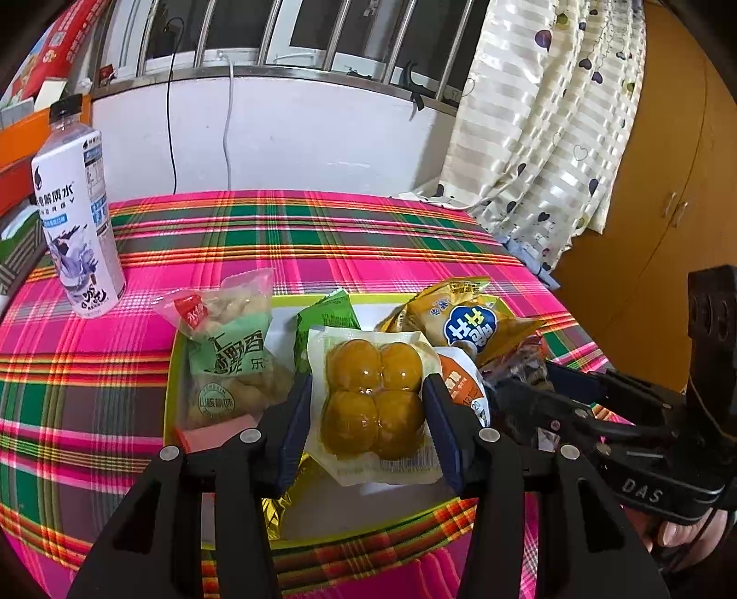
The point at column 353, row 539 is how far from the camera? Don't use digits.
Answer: twelve centimetres
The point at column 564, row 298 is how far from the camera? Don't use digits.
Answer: eighty-nine centimetres
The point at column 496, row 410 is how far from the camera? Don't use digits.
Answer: fourteen centimetres
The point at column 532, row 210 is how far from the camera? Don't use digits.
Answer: seventy-five centimetres
